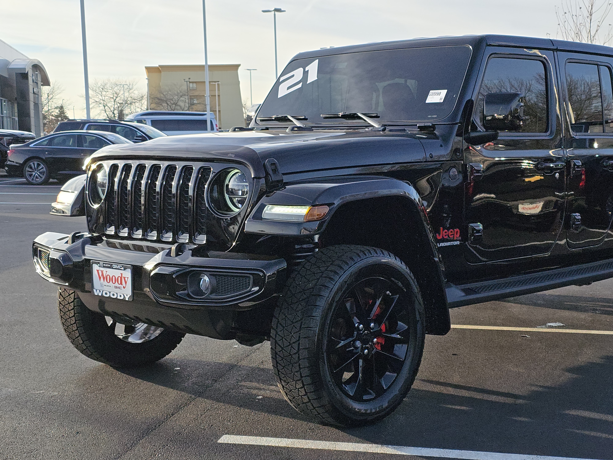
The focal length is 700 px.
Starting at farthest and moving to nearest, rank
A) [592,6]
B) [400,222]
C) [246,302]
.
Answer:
[592,6], [400,222], [246,302]

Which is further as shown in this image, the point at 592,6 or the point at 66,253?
the point at 592,6

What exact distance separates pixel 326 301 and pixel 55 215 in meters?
1.94

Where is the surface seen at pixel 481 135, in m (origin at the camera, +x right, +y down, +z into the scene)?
(1.03, -0.56, 4.13)

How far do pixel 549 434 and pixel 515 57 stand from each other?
239cm

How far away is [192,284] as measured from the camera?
10.3ft

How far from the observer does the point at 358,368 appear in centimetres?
350

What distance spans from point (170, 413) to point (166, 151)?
1.37m

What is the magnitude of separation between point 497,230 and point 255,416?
185cm

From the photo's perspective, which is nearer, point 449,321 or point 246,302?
point 246,302

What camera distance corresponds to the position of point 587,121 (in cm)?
499

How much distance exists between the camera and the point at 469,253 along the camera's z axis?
4.18 m

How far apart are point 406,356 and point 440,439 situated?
0.46 meters

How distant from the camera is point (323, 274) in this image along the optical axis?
124 inches

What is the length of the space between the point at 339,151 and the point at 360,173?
0.16 m

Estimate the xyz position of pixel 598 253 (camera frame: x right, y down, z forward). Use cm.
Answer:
(214, 17, 511)

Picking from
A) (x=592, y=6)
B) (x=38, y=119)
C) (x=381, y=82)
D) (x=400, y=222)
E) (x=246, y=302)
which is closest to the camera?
(x=246, y=302)

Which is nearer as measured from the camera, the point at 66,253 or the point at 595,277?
the point at 66,253

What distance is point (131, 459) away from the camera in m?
3.13

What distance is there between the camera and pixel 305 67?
5.07m

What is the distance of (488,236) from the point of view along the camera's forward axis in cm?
425

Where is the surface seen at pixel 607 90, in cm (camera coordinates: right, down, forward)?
(227, -105, 526)

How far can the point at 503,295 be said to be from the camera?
4.24 metres
